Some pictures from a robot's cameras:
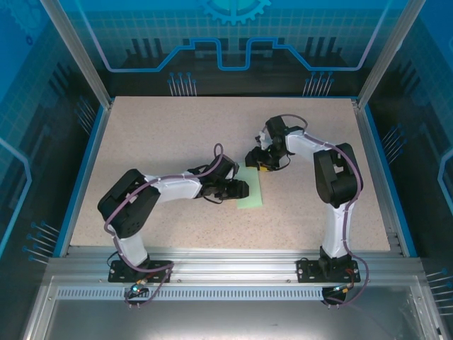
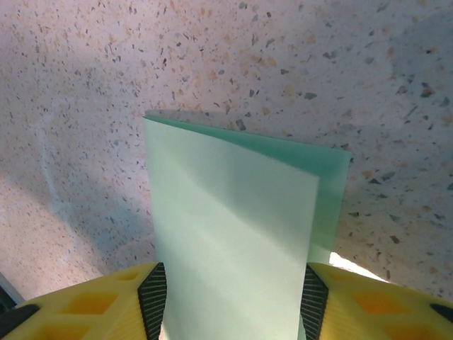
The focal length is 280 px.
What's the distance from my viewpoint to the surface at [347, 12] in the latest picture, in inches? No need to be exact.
3 inches
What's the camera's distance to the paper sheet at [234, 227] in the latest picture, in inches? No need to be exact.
5 inches
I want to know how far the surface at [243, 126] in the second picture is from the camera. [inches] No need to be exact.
4 inches
